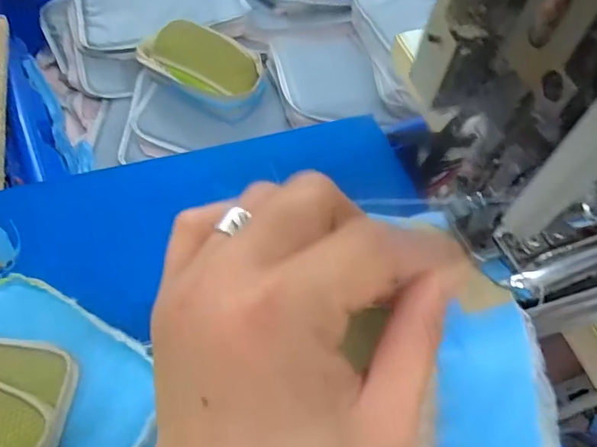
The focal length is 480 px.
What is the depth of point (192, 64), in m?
0.79
